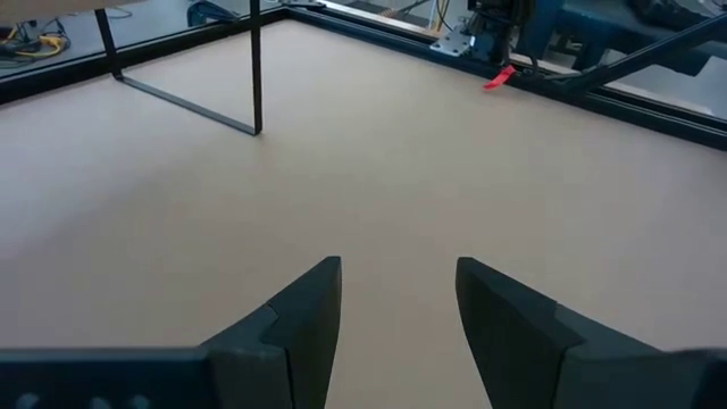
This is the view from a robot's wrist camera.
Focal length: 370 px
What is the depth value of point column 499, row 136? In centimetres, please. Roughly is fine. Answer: 43cm
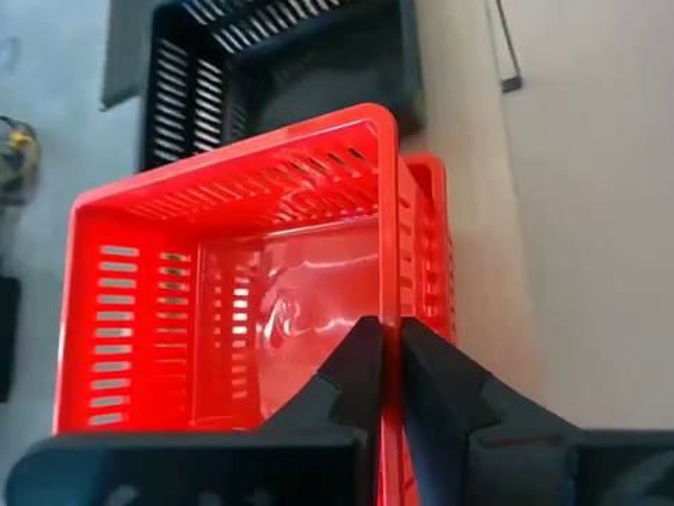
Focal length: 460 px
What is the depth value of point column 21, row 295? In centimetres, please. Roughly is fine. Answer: 243cm
